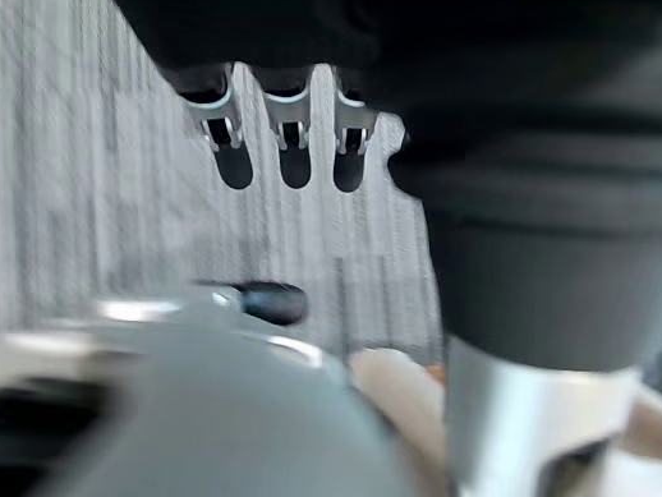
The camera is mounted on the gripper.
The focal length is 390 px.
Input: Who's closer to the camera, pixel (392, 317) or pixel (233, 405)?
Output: Pixel (233, 405)
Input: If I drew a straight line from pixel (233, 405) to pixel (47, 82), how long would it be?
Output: 26.3 in
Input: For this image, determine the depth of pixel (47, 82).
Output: 22.4 in
